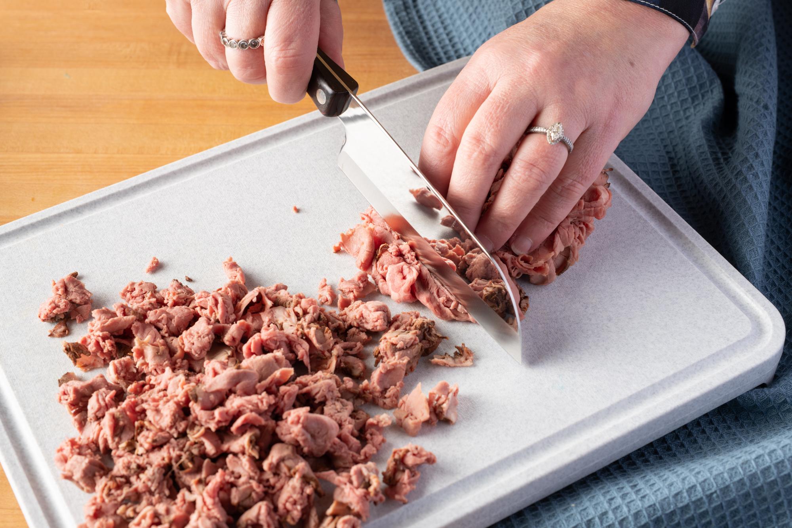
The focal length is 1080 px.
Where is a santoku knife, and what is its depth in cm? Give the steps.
Pixel: (395, 195)
Edges: (314, 62), (521, 361)
Span in pixels = √((521 - 314)² + (361 - 62)²) = 364 px
True span ≈ 14.8 cm
Distance = focal length · true span / span in pixels = 1080 · 14.8 / 364 = 43.9 cm
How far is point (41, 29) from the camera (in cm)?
60.1
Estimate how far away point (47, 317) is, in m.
0.44
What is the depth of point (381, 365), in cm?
42.1
